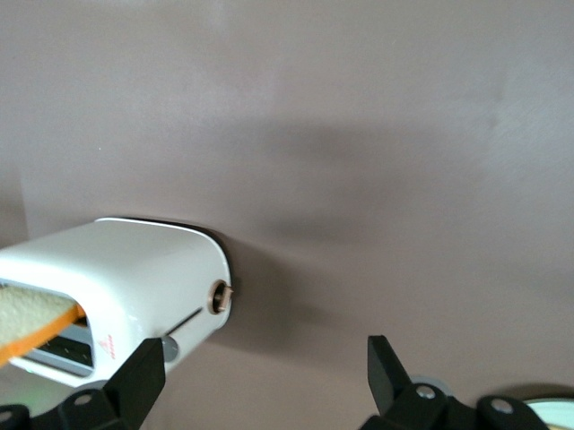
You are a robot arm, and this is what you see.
(1) Tell me: the point at 404,399 or the point at 304,333, which is nearer the camera?
(1) the point at 404,399 (2) the point at 304,333
Solution: 1
(2) Tell me: the point at 336,392 or the point at 509,45, which is nearer the camera?
(1) the point at 509,45 (2) the point at 336,392
Solution: 1
(3) Tell me: the toaster button near 220,296 or the point at 404,75, which is nearer the camera?
(1) the point at 404,75 (2) the toaster button near 220,296
Solution: 1
(4) How far into the scene is the point at 235,188, counting from the camera?
(1) 21 centimetres (2) 40 centimetres
Solution: 2
(5) Measure how far the point at 404,399 and the toaster button near 220,296 are from each other.
(1) 32 centimetres (2) 67 centimetres (3) 16 centimetres
Solution: 1
(6) Using depth, how far is the point at 509,45 from the point at 235,188?
(1) 7 centimetres (2) 30 centimetres (3) 15 centimetres
Solution: 2
(7) Please give distance of the point at 404,75 from the point at 56,339.
(1) 42 centimetres (2) 30 centimetres
Solution: 1
